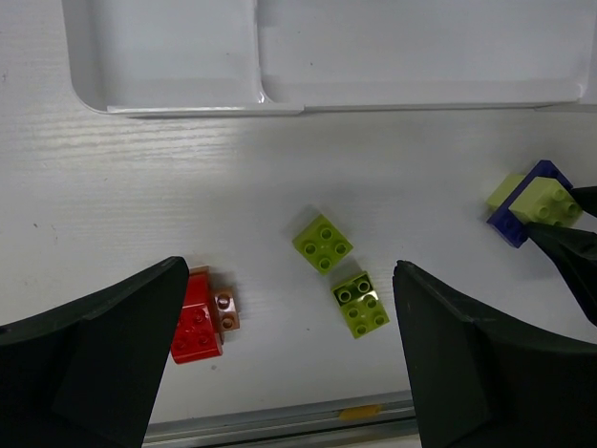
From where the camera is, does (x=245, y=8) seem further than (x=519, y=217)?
No

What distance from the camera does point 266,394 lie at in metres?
0.316

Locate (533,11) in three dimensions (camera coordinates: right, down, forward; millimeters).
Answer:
(175, -158, 276)

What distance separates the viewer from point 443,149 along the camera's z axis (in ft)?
0.958

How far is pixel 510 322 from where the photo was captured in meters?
0.084

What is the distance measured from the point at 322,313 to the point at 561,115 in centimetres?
25.2

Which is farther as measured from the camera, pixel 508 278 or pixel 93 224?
pixel 508 278

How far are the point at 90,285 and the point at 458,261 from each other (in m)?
0.291

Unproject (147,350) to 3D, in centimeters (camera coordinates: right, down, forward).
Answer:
(-4.5, 3.8, 11.3)

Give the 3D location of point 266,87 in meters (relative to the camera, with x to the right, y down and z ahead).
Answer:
(-0.022, -0.095, 0.262)

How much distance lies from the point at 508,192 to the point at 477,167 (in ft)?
0.100

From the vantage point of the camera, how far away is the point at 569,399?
2.04 inches

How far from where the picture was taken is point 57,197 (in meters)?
0.261

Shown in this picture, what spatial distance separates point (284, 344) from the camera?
0.308m

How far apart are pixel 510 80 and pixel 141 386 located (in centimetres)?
31.5

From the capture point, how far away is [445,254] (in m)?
0.311

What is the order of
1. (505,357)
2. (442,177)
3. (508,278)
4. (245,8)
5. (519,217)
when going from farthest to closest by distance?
(508,278), (442,177), (519,217), (245,8), (505,357)

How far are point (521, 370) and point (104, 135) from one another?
273mm

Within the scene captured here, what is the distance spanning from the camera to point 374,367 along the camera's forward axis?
325 millimetres

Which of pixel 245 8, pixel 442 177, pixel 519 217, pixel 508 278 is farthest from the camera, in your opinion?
pixel 508 278

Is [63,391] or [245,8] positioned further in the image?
[245,8]

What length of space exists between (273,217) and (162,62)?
5.15 inches

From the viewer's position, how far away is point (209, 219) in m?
0.279
